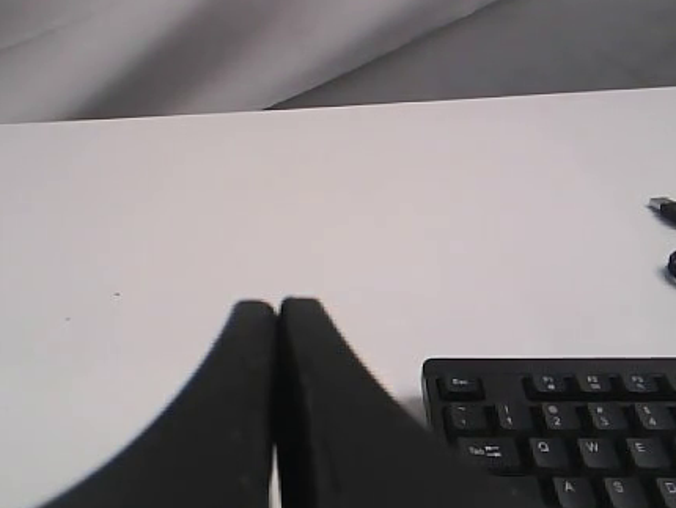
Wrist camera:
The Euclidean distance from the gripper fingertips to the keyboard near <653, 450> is 260 mm.
